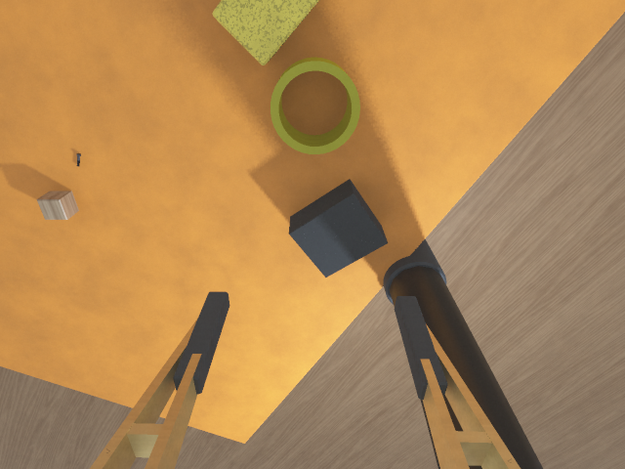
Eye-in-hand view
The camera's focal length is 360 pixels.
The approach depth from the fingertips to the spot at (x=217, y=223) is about 13.2 inches.
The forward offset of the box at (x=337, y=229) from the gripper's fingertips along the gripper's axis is 11.5 inches.
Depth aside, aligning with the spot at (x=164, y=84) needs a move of 6.7 inches left and 1.2 inches up.
